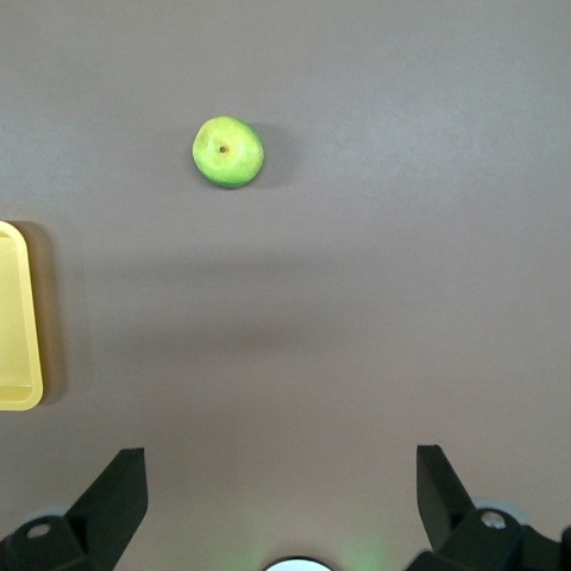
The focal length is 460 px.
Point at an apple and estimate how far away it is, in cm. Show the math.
Position in the image: (228, 151)
Edge pixels: (202, 126), (254, 178)
Apparent span = √((254 - 202)² + (178 - 126)²) = 74 px
Real span ≈ 8.2 cm
Depth = focal length · real span / apparent span = 460 · 8.2 / 74 = 51.0 cm
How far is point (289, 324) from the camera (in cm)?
62.5
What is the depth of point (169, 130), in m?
0.582
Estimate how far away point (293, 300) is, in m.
0.619
